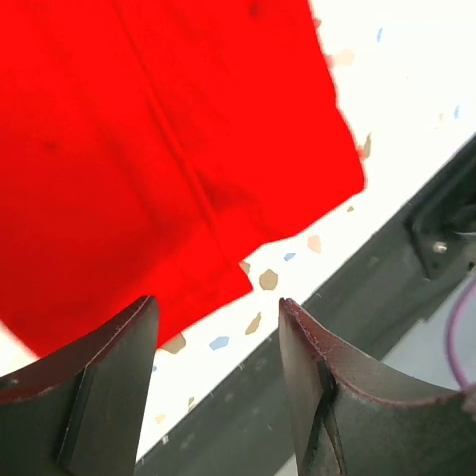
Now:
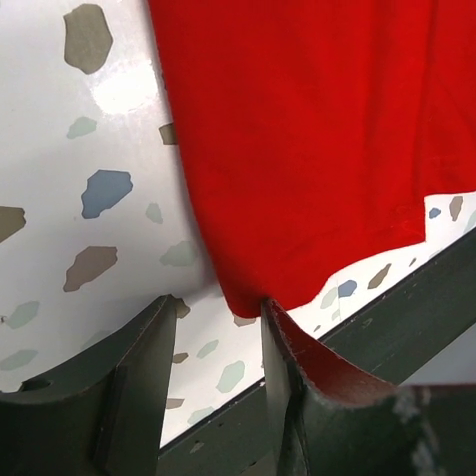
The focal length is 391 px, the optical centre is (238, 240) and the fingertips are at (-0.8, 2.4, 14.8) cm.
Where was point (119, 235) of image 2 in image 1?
out of view
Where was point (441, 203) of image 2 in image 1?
[292, 247]
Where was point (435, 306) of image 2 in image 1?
[342, 329]
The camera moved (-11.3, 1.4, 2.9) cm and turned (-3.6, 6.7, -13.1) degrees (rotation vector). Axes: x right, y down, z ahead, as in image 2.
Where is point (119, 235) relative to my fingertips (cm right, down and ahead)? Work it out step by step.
In image 1: out of view, so can't triangulate
Depth ≈ 12.9 cm
Right of the camera = (x − centre x) × depth / focal length = (119 − 238) × 12.9 / 391 = -3.9 cm
Down from the camera = (y − centre y) × depth / focal length = (235 − 240) × 12.9 / 391 = -0.2 cm
Offset = (right, down, depth) − fingertips = (-3.9, -0.2, 12.9) − (-0.8, 2.4, 14.8) = (-3.1, -2.6, -1.9) cm
Would closing now pinch that exact spot? no
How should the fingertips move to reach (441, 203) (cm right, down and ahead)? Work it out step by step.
In image 1: (292, 247)
Lens distortion: small
Corrected for the turn = (292, 247) rotated by (3.6, -6.7, 13.1) degrees = (246, 229)
Disparity in x = 246 − 441 = -195 px
Pixels from centre = 246 − 238 = 8 px
Depth = (focal length × move right − pixels from centre × move ahead) / disparity = (391 × (-11.3) − 8 × 2.9) / (-195) = (-4418.3 − 23.2) / (-195) = -4441.5 / (-195) = 22.8 cm
Right of the camera ≈ 12.0 cm
Down from the camera ≈ -2.2 cm
Offset = (right, down, depth) − fingertips = (12.0, -2.2, 22.8) − (-0.8, 2.4, 14.8) = (12.8, -4.6, 8.0) cm
Would closing now pinch that exact spot? no
